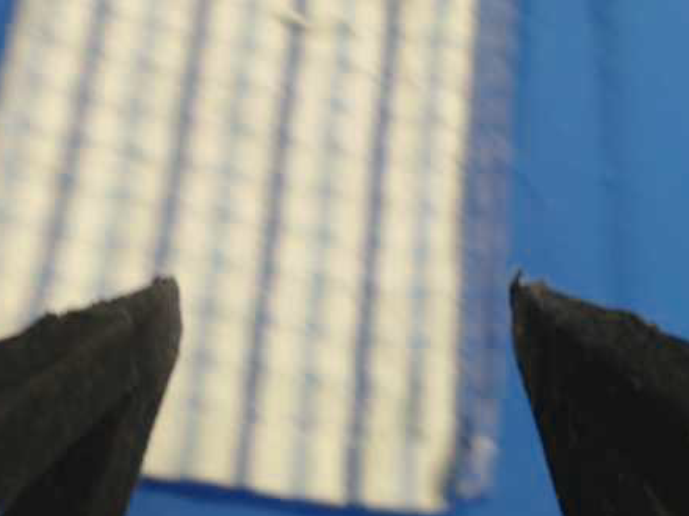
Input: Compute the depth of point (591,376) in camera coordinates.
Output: 11.7 cm
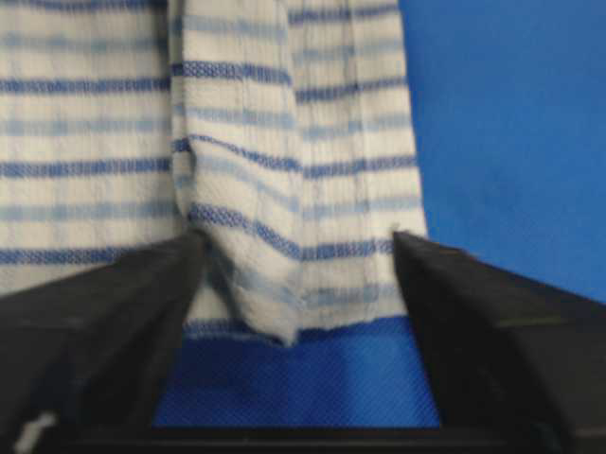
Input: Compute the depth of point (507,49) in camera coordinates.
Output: 19.3 cm
